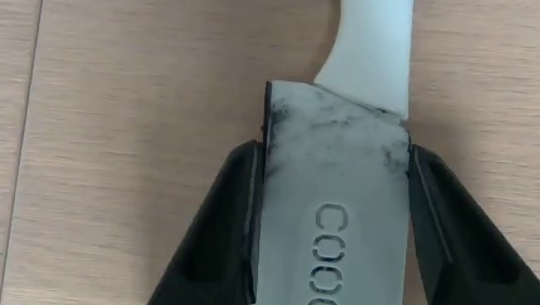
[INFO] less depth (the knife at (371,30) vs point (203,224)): Point (203,224)
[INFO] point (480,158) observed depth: 13.5cm
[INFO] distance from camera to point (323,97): 12.6cm
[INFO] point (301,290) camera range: 11.8cm
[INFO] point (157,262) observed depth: 13.3cm
